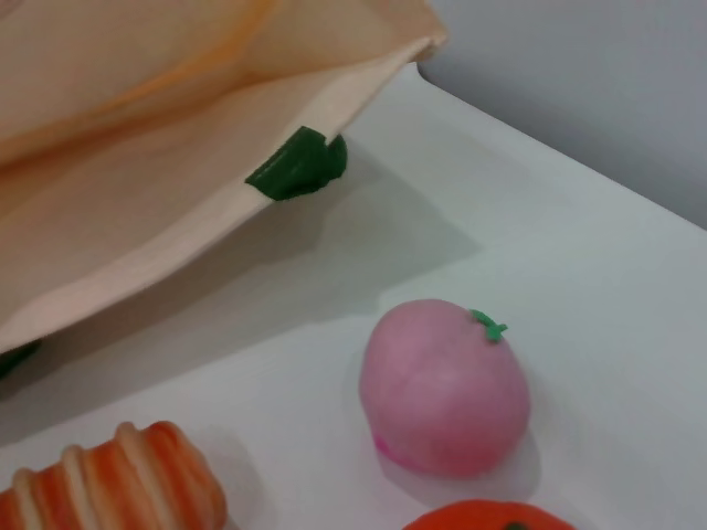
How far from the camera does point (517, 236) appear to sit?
0.365 m

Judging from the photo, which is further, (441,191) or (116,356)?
(441,191)

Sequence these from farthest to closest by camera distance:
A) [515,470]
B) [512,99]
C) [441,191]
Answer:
[512,99], [441,191], [515,470]

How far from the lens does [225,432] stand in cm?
27.3

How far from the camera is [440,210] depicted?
15.27 inches

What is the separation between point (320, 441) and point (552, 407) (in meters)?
0.095

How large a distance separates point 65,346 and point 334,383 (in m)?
0.130

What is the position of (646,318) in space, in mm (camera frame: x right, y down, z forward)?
(131, 24, 309)

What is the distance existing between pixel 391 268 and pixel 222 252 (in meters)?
0.094

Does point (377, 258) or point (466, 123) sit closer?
point (377, 258)

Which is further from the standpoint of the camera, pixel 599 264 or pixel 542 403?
pixel 599 264

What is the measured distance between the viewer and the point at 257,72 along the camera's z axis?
1.354 feet

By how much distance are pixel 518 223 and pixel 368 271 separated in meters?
0.092

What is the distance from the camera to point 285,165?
0.305m

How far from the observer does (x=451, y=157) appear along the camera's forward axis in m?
0.433

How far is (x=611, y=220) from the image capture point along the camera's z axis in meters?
0.371

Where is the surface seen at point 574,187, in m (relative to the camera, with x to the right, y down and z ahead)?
(0.127, -0.047, 0.400)

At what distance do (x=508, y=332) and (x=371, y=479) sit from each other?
0.097 meters

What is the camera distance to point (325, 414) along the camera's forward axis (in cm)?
27.7

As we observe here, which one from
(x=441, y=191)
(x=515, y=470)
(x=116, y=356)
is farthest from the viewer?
(x=441, y=191)

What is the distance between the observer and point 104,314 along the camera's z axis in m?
0.333

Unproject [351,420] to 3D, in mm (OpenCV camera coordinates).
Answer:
(-4, 63, 274)

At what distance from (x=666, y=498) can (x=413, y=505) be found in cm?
8.9
